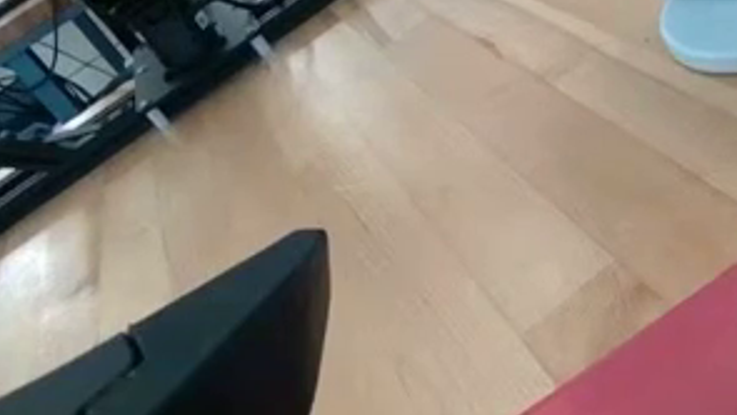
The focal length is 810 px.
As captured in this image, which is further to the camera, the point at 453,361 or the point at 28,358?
the point at 28,358

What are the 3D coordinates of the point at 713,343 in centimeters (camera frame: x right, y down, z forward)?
(8.2, 3.2, 18.7)

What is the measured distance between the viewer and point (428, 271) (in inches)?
14.41

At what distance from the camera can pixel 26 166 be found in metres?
0.727

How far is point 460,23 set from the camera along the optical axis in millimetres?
539

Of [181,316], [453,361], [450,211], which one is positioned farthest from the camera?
[450,211]

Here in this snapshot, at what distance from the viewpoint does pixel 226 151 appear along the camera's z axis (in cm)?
59.9

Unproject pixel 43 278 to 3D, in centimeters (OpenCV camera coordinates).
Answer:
(-22.5, 4.8, 61.1)

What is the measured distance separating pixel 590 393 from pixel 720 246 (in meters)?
0.120

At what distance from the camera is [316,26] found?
0.696 metres

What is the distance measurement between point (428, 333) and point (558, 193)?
0.273ft

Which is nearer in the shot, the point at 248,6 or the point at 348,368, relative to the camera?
the point at 348,368

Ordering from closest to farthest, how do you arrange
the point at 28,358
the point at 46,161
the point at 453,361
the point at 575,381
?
the point at 575,381 → the point at 453,361 → the point at 28,358 → the point at 46,161

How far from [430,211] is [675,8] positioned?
0.159 m

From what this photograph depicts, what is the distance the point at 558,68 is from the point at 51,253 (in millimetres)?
409

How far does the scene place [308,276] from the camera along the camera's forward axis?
0.098 meters

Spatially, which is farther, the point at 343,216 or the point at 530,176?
the point at 343,216

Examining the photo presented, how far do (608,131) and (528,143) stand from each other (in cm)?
4.4

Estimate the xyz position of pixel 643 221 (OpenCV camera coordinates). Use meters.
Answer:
(0.108, 0.006, 0.310)

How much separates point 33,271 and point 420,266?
37.1cm

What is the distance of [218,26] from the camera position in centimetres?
73.2

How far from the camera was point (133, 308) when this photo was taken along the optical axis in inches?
19.60

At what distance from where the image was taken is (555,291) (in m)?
0.311
